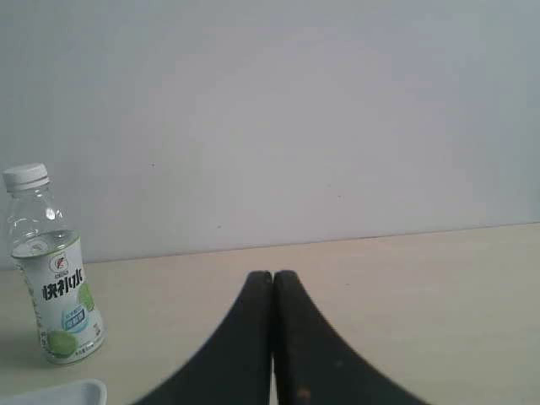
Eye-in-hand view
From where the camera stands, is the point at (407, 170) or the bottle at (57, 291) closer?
the bottle at (57, 291)
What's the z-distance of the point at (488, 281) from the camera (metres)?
0.556 m
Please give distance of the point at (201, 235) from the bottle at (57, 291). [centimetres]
29.2 cm
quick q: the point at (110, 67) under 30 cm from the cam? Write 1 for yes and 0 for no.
0
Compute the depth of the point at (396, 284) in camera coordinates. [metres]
0.568 m
